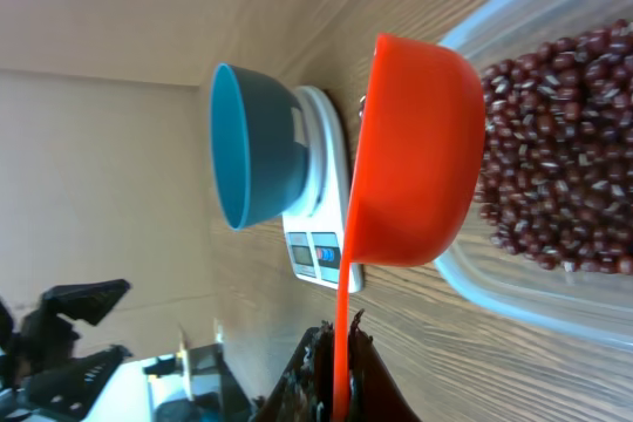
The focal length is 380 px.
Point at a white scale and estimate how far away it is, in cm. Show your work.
Location: (314, 217)
Endpoints: (309, 281), (325, 95)
Size in the image = sqrt((325 - 309)^2 + (281 - 95)^2) = 187 px
Real size ≈ 21.4 cm
Depth = focal length * real size / size in the image = 380 * 21.4 / 187 = 43.5 cm
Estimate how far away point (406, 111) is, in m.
0.095
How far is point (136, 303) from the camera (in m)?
1.050
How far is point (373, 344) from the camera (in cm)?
36.9
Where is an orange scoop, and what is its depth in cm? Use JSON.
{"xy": [423, 116], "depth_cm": 9.6}
